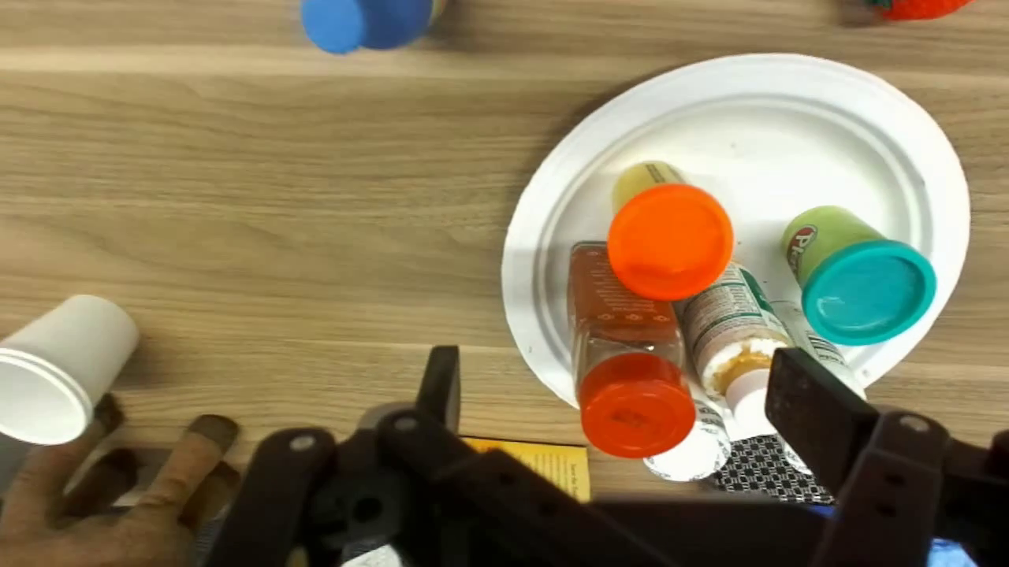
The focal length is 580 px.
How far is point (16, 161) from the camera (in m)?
0.294
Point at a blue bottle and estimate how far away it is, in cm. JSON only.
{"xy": [348, 24], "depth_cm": 14.7}
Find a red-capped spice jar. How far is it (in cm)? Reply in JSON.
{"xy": [635, 400], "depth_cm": 21.6}
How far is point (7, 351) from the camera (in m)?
0.284
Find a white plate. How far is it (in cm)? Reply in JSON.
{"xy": [786, 131], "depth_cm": 26.3}
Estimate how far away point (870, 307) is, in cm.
25.0
